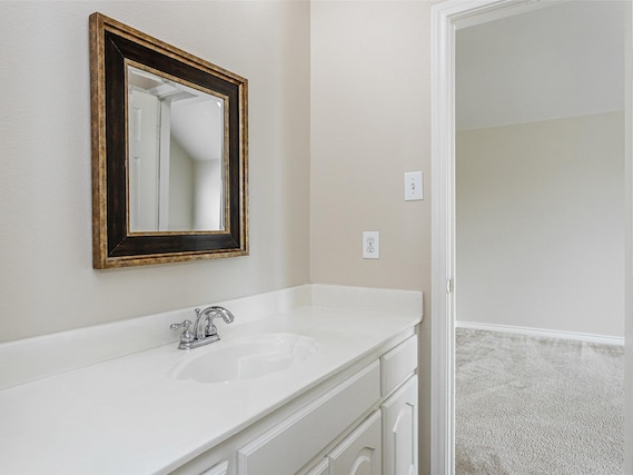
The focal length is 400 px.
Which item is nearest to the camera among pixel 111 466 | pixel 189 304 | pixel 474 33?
pixel 111 466

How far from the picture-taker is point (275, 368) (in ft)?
4.24

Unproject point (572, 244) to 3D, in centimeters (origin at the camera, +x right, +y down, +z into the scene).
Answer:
(269, 7, 420)

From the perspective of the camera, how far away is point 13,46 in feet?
2.98

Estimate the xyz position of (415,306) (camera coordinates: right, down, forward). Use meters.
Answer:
(0.41, 0.28, 1.65)

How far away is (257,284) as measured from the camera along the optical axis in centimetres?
161

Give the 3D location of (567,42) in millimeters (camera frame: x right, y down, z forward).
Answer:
(1782, -1380, 2831)

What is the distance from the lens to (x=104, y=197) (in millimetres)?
1055

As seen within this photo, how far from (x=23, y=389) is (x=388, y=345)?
3.32ft

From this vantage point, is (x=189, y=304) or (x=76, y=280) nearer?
(x=76, y=280)

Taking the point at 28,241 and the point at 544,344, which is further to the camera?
the point at 544,344

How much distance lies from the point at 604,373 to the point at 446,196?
8.78 feet

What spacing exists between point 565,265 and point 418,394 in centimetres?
341

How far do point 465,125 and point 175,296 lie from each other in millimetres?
4261

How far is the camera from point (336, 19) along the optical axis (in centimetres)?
187

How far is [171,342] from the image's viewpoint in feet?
4.09

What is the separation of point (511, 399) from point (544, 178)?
2633 millimetres

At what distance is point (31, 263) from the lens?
0.94 metres

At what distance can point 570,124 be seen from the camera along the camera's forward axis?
164 inches

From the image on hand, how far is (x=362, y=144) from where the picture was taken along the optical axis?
1.80m

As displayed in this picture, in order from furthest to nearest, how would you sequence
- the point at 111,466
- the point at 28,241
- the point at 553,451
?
the point at 553,451
the point at 28,241
the point at 111,466

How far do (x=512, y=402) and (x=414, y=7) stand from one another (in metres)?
2.43

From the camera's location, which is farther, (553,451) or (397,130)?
(553,451)
